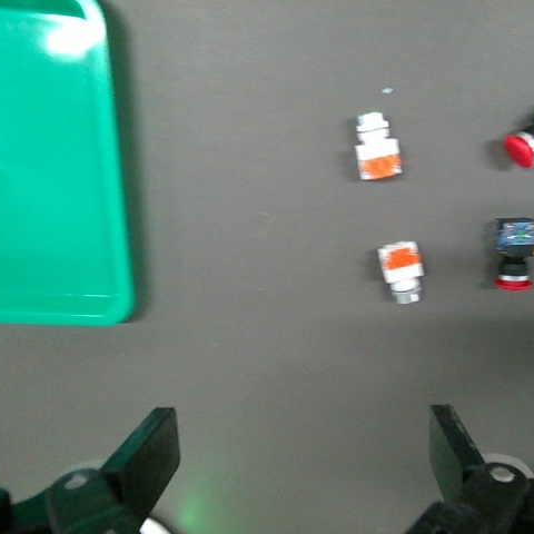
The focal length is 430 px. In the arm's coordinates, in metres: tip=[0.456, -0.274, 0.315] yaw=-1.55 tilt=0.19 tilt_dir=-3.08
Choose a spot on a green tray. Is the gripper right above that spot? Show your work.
Green tray: at (51, 247)
Going straight down, the gripper lands at: (320, 247)
Gap right in the picture ≈ -0.294 m
Gap up in the picture ≈ 0.007 m
Picture right, in the arm's axes = (cos(yaw), sin(yaw)) = (cos(-1.55), sin(-1.55)) = (0.021, -1.000)
Picture up, in the arm's axes = (-sin(yaw), cos(yaw)) = (1.000, 0.021)
Move = gap right × picture right + gap up × picture up = -0.294 × (0.021, -1.000) + 0.007 × (1.000, 0.021) = (0.001, 0.294) m
New position = tip + move = (0.456, -0.274) + (0.001, 0.294) = (0.457, 0.020) m
Length of the move = √(0.001² + 0.294²) = 0.294 m
Lined up (within 0.02 m)? 0.294 ≥ 0.02, so no
